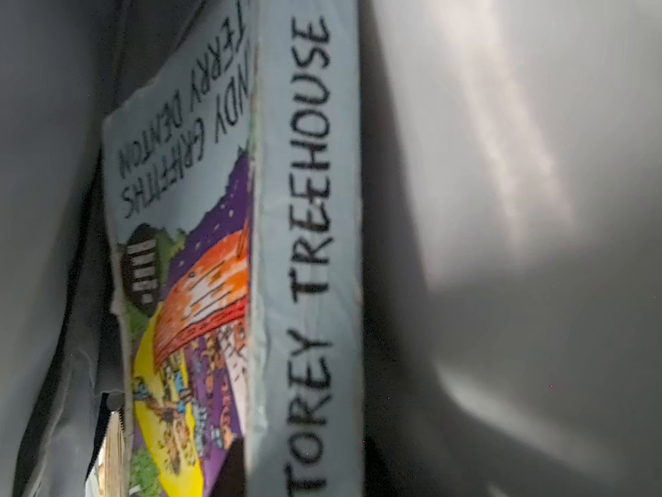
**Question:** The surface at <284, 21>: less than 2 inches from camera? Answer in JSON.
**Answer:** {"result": false}

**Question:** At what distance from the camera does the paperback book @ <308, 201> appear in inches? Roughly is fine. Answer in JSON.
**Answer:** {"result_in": 3}

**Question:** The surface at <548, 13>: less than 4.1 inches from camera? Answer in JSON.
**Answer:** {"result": true}

